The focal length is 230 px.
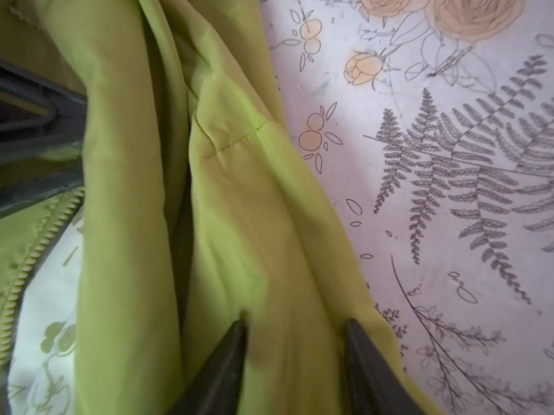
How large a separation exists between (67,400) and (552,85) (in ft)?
0.851

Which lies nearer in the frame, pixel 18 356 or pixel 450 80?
pixel 450 80

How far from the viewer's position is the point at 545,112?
0.090 metres

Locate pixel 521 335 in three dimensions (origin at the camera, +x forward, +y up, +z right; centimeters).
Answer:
(8.9, -4.9, 10.1)

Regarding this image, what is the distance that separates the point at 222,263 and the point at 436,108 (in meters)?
0.118

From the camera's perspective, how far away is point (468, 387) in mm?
94

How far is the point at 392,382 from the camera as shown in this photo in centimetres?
6.1

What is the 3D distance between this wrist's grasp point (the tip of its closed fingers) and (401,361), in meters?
0.053

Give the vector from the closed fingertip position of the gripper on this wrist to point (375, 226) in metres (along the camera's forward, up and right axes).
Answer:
(0.017, 0.040, 0.043)

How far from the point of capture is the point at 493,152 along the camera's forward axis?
0.314 ft

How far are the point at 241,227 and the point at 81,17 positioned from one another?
10.9cm

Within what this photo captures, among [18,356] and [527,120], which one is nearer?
[527,120]

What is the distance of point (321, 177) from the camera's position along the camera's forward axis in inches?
4.86

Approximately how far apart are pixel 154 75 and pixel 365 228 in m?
0.124

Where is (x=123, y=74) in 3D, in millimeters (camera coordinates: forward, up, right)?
(101, 52, -63)

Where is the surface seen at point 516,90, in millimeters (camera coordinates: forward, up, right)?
(94, 49, 107)

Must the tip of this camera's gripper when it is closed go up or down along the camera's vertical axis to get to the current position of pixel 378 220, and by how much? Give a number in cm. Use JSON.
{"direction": "up", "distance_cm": 4.3}

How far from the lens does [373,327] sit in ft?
0.301

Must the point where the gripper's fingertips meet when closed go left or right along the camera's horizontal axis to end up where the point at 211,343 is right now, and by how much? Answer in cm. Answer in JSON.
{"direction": "left", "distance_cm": 3.2}

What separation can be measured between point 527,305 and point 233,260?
0.399 feet

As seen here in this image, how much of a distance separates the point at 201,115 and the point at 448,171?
115mm

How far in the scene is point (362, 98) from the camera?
118 millimetres

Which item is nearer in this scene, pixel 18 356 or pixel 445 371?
pixel 445 371

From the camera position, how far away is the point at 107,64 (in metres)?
0.099

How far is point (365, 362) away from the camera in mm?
69
